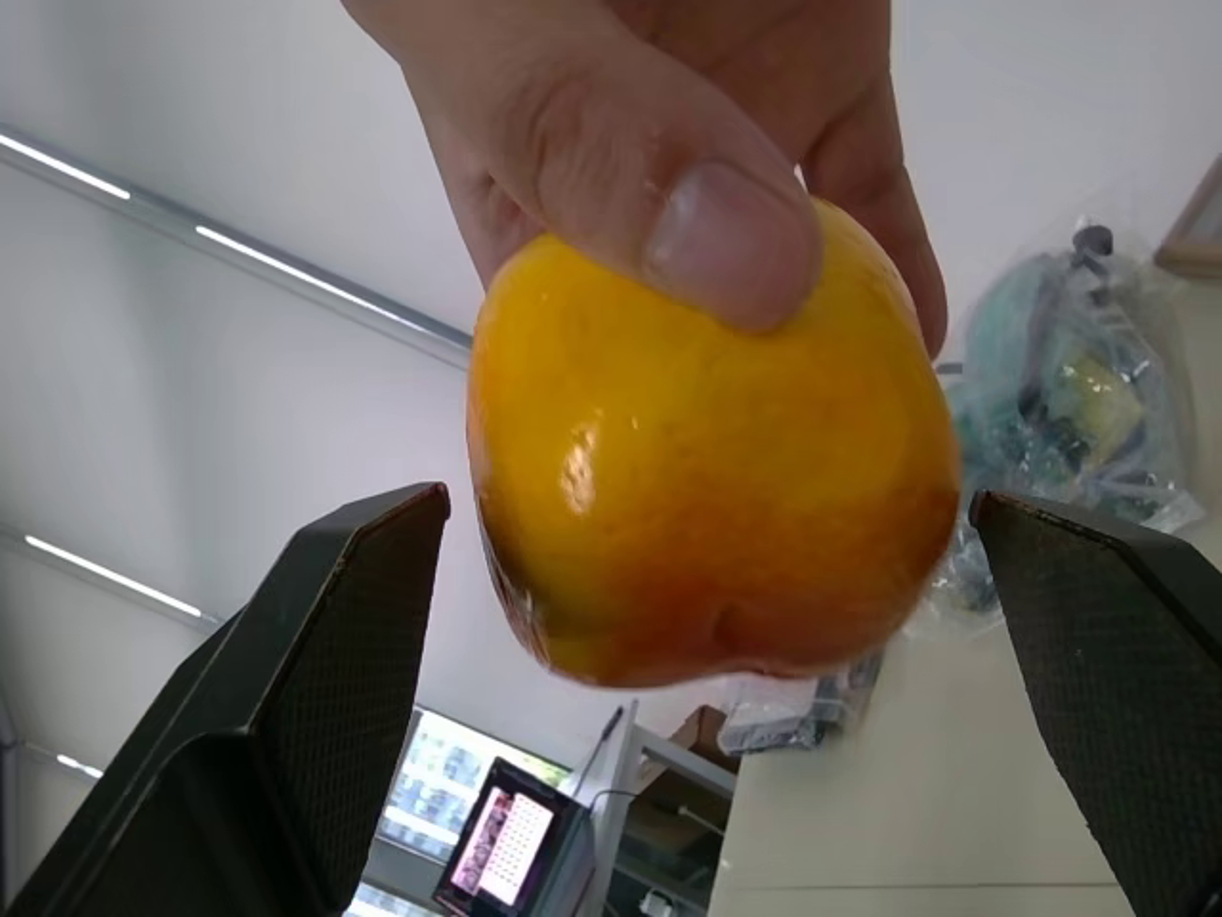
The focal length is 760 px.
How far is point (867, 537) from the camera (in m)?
0.081
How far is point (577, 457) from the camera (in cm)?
7.9
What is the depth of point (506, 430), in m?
0.087
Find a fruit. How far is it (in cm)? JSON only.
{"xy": [713, 430], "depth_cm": 7.6}
